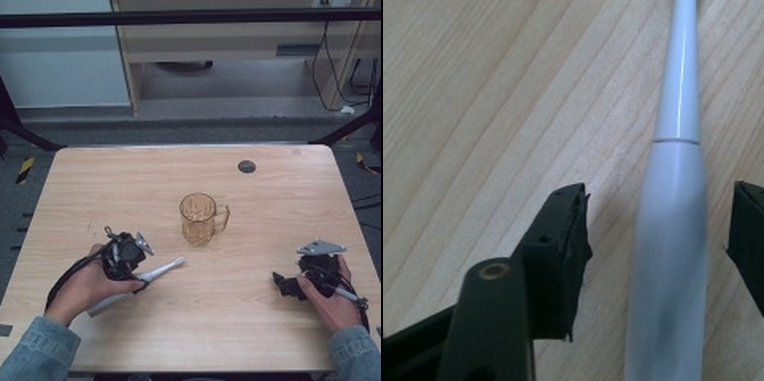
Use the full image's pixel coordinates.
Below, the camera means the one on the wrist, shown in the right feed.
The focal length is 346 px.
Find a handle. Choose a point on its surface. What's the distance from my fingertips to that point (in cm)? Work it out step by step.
Where the fingertips would meet: pixel (653, 213), depth ≈ 11.4 cm
Handle: pixel (669, 239), depth ≈ 9.5 cm
Forward = object depth − fingertip depth = 9.5 − 11.4 = -1.9 cm
Right of the fingertips ≈ 0.3 cm
Down from the fingertips ≈ 0.6 cm
Straight-line distance = √(forward² + right² + down²) = √((-1.9)² + 0.3² + 0.6²) = 2.0 cm
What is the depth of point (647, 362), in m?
0.109
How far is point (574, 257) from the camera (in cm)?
8.5
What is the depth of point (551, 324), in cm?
7.5
